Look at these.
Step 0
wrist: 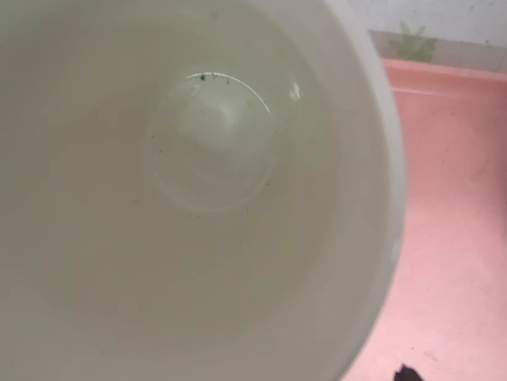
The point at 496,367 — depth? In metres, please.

about 0.171m

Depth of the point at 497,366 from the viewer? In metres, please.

about 0.171m

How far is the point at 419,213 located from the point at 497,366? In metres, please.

about 0.071m

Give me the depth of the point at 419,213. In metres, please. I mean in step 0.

about 0.161m

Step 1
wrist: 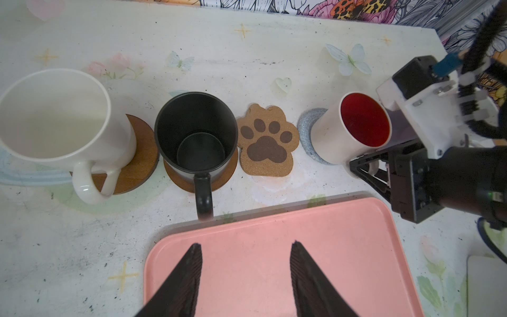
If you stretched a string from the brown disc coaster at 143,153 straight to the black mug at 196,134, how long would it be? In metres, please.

about 0.076m

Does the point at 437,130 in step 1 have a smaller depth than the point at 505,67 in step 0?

no

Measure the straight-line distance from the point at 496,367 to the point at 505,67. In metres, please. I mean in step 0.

about 0.115m

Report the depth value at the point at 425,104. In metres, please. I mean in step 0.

about 0.152m

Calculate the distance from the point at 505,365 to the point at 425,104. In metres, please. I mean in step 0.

about 0.108m

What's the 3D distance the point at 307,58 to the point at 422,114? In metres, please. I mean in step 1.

about 0.253m

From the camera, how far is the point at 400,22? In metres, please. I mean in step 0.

about 0.152m

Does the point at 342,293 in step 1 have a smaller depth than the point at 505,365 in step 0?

no

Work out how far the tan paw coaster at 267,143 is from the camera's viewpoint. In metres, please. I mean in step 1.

about 0.297m

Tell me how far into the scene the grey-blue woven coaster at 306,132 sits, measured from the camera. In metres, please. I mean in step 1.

about 0.317m

